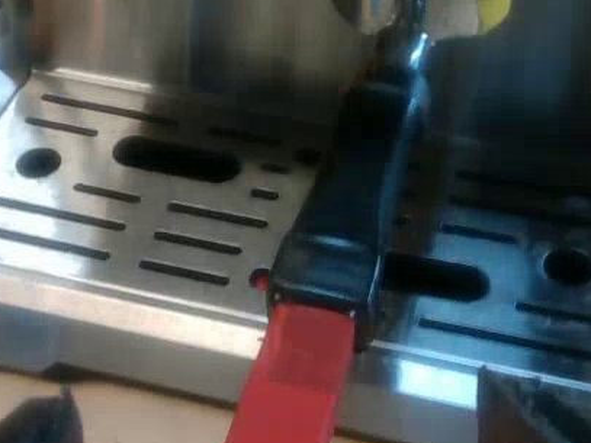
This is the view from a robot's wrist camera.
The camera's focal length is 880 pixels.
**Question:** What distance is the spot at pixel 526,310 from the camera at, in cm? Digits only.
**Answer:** 33.2

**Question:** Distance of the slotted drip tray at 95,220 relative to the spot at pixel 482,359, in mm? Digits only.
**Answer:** 165

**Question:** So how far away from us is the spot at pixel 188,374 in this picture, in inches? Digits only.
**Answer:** 13.0

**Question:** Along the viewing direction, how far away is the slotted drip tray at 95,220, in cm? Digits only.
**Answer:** 36.5

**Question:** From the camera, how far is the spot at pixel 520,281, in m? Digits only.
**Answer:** 0.341

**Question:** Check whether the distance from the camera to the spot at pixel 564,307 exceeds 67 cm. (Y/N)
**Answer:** N

